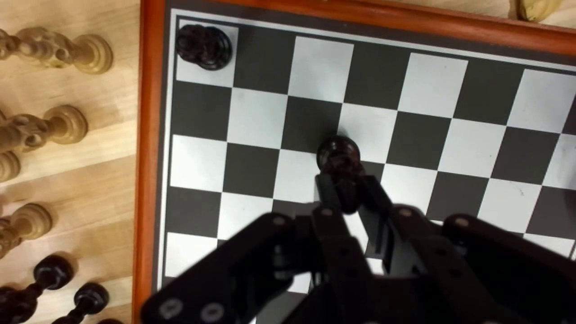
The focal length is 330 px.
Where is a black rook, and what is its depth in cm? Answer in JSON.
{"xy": [204, 47], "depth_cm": 18.0}
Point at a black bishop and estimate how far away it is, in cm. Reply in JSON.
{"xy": [338, 155], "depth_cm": 19.4}
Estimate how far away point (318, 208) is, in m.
0.128
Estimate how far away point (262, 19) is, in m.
0.222
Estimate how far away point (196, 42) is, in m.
0.178
